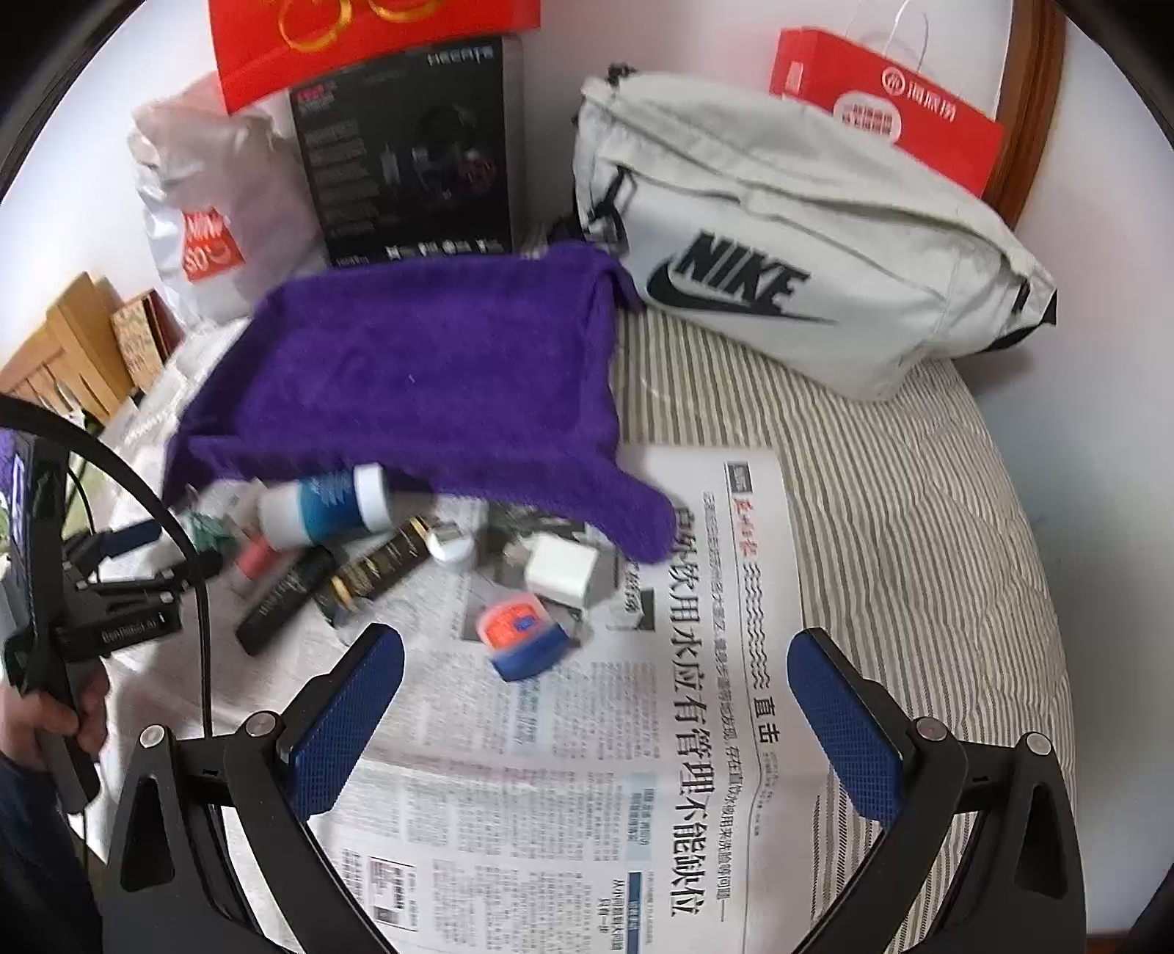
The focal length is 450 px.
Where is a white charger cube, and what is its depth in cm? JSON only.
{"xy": [560, 571], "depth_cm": 20.3}
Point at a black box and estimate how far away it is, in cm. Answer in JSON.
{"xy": [409, 144], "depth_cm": 28.3}
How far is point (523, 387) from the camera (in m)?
0.292
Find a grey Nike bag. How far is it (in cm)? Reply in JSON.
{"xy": [760, 220], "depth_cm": 24.7}
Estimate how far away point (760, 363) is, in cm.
32.5
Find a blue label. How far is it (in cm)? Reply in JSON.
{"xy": [328, 501], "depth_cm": 20.6}
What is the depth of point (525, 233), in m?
0.434
